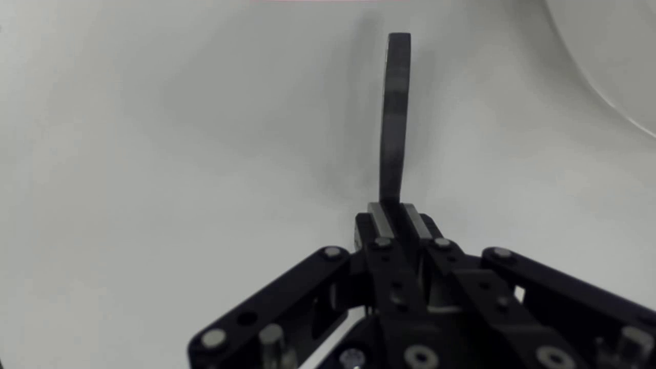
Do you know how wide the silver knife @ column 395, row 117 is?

11 millimeters

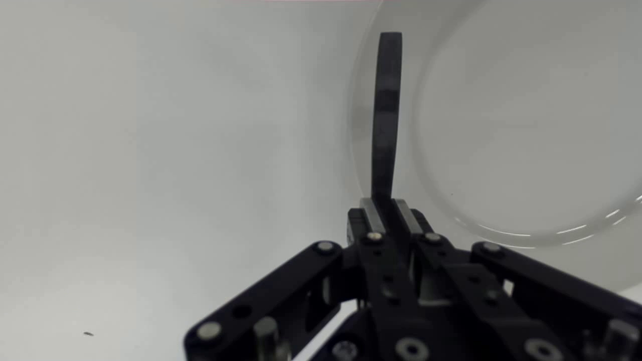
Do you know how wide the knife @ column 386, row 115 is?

12 millimeters

